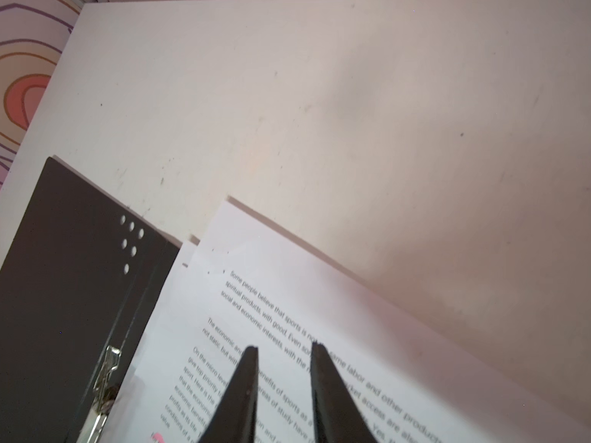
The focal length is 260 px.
### Ranking the objects by how close they appear to the image's bottom edge, closest first, does the metal clip seen at (108,365) rank above the files seen at (286,295)?
Yes

### With the camera looking straight north, which compass direction, west or east, leads from the files seen at (286,295) toward the metal clip seen at (108,365)?
West

### If the metal clip seen at (108,365) were moved slightly leftward in the frame, would it get farther from the files seen at (286,295) in the image?
Yes

